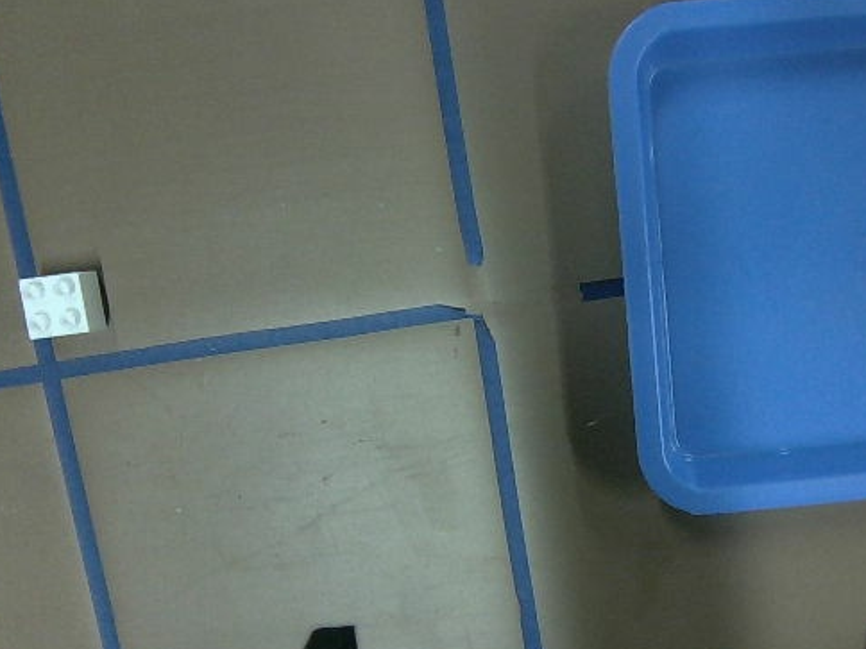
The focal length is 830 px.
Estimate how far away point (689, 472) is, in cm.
45.7
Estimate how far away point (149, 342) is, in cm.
46.1
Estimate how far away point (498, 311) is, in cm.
46.4
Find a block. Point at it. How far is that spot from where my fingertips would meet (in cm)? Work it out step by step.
Where the fingertips would meet: pixel (616, 632), depth ≈ 16.0 cm
Block: pixel (59, 304), depth ≈ 45.2 cm
Ahead = object depth - fingertip depth = 45.2 - 16.0 = 29.2 cm
Right of the fingertips ≈ -28.3 cm
Down from the fingertips ≈ -7.3 cm
Straight-line distance = √(ahead² + right² + down²) = √(29.2² + (-28.3)² + (-7.3)²) = 41.3 cm
